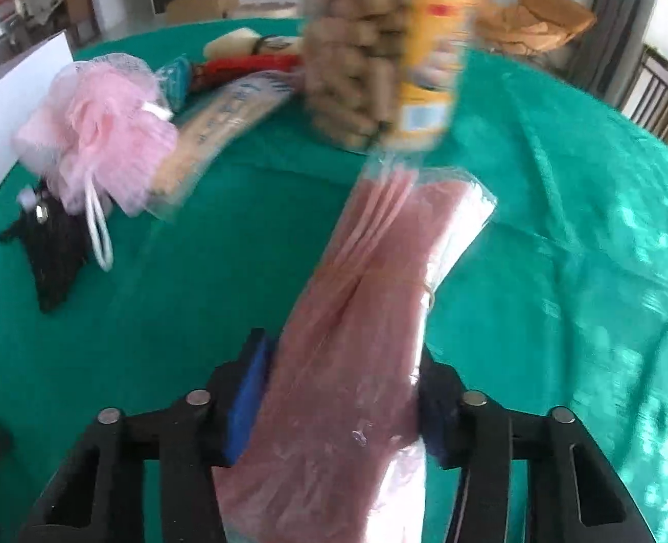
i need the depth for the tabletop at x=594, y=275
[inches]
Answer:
About 6.2 inches
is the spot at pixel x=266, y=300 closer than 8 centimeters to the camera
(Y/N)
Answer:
N
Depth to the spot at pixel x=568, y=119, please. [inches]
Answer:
About 10.3 inches
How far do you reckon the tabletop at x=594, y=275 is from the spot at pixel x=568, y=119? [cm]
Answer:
About 23.2 centimeters
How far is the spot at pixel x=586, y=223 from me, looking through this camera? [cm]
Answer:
About 17.9 centimeters
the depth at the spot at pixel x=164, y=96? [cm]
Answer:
About 19.7 centimeters
